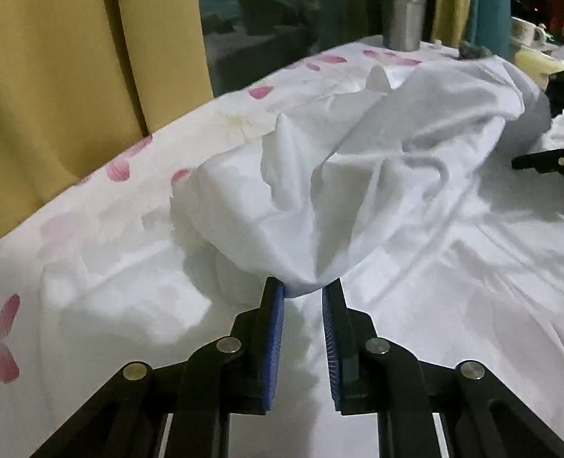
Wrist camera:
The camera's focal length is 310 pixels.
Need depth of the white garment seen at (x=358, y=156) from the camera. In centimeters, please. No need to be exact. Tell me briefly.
Looks like 14 cm.
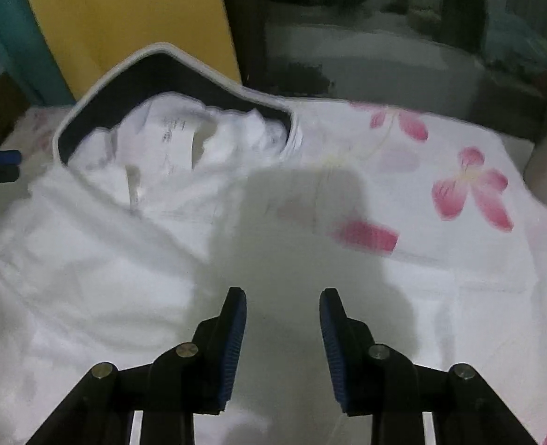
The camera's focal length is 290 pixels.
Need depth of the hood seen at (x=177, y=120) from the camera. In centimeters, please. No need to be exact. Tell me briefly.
Looks like 26 cm.
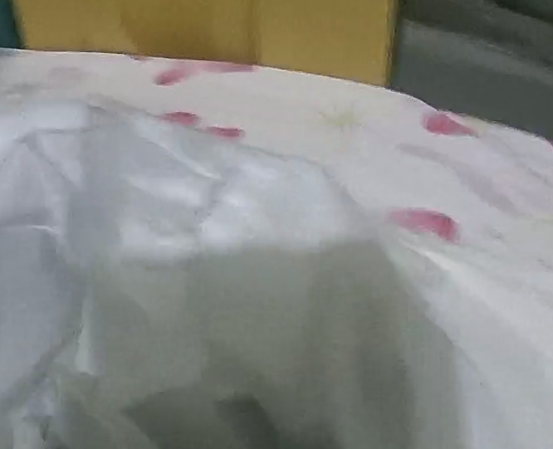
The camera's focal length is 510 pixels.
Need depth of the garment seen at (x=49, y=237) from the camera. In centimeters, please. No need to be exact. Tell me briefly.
Looks like 17 cm.
